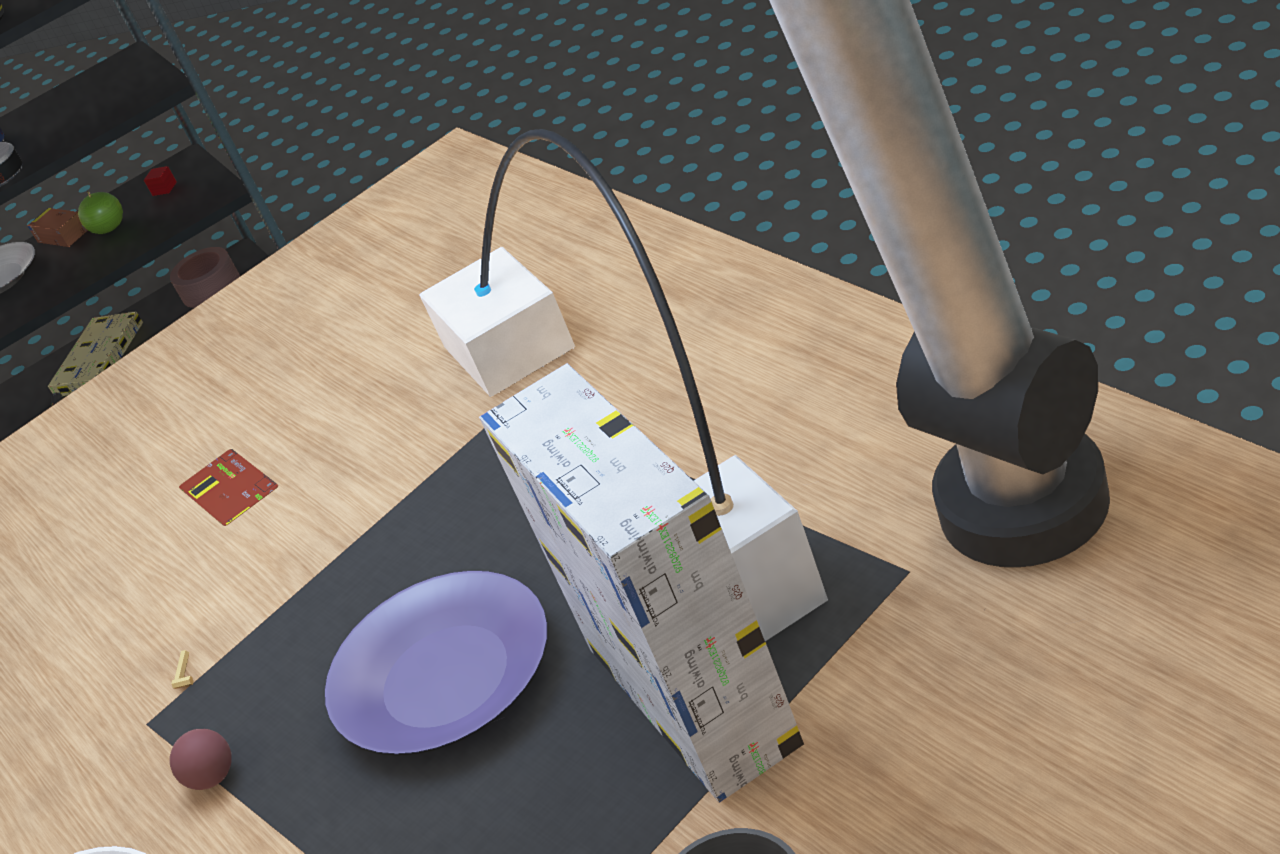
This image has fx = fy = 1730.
What's the depth of the hex key @ [181, 672] in this frame in m?
=> 1.236
Compare the depth of the box @ [646, 577] and the ball @ [200, 759]; which is closer to the camera?
=> box
The card @ [228, 487]: more than 3 m from the lens or not?
=> no
How far off is the point at [1192, 846] from whoever took this picture in m?
=> 0.897
What depth would a depth sensor at the camera report for the point at [720, 782] in m?
=> 1.001
